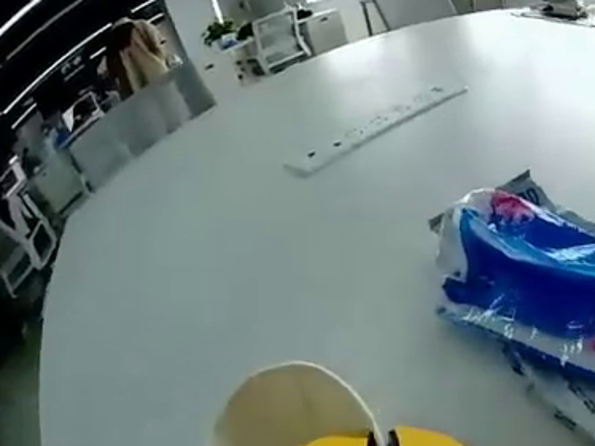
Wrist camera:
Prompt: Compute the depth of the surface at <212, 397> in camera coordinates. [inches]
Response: about 8 inches

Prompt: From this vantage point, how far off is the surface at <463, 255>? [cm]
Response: about 17 centimetres

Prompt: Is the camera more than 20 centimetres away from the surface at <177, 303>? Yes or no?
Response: yes

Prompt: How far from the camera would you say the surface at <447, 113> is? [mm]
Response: about 387 millimetres

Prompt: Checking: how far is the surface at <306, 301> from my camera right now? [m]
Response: about 0.24 metres

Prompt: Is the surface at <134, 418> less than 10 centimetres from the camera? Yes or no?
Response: no

